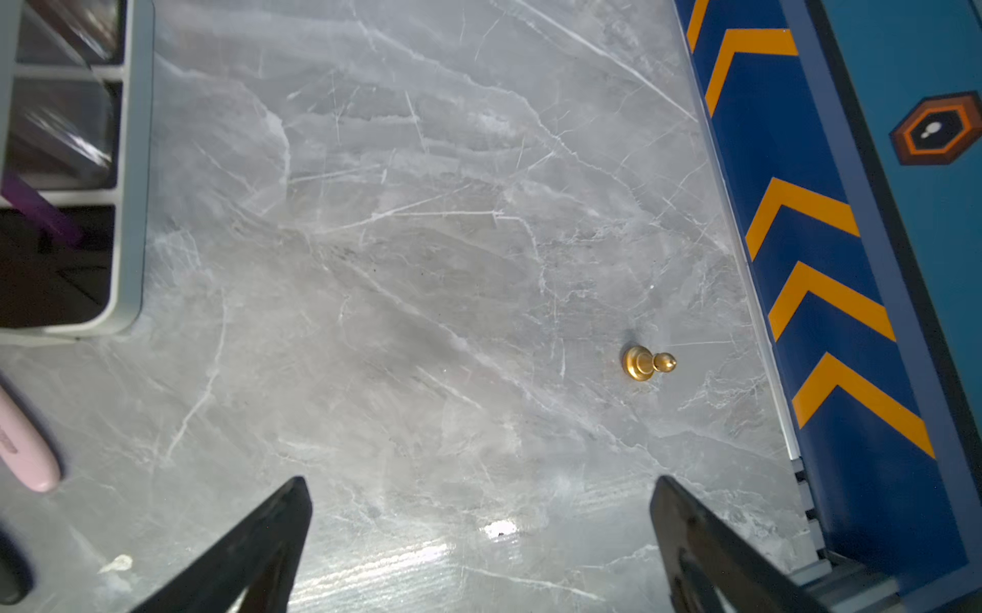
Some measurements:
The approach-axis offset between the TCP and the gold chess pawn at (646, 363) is 15 cm.
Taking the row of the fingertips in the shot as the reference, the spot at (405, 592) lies below it.
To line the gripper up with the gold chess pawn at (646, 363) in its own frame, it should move 12 cm right and 7 cm down.
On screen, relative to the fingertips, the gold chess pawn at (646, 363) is higher.
